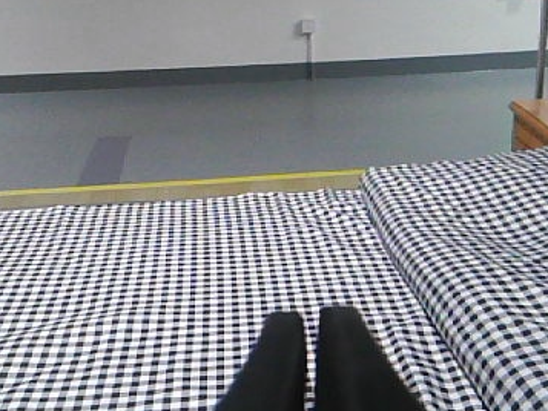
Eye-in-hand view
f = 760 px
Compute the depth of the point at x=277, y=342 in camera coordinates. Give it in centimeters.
10.6 centimeters.
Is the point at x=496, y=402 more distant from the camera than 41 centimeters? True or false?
True.
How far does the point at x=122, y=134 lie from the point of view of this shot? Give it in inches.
144.8 inches.
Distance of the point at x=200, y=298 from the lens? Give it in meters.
1.113 meters.
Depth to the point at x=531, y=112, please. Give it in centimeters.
198.5 centimeters.
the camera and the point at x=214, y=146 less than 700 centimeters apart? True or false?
True.
